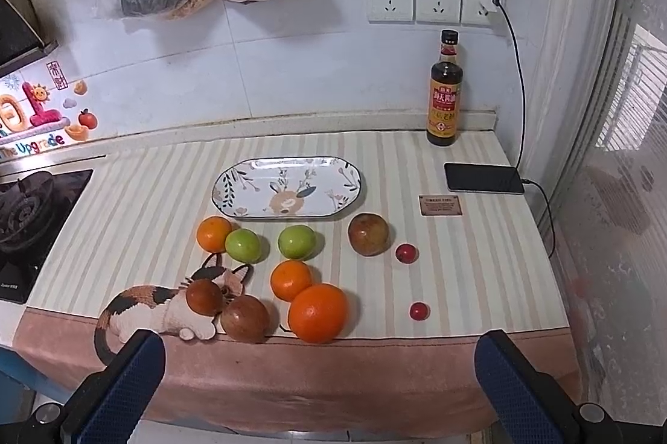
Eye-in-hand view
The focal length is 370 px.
Which would be the incorrect pick if the instruction was 'take the one on the right in this view', the small brown fruit located at (203, 296) or the large orange located at (317, 312)?

The small brown fruit

Which direction, right or left from the camera's perspective, does the sauce bottle located at (448, 73) travel if someone pushes it directly away from the small brown fruit located at (203, 296)?

Right

Is the strip of image to the left of the sauce bottle located at (448, 73) wider than the strip to its right?

Yes

If the photo were a map with north at the top, would the sauce bottle located at (448, 73) be north of the small brown fruit located at (203, 296)?

Yes

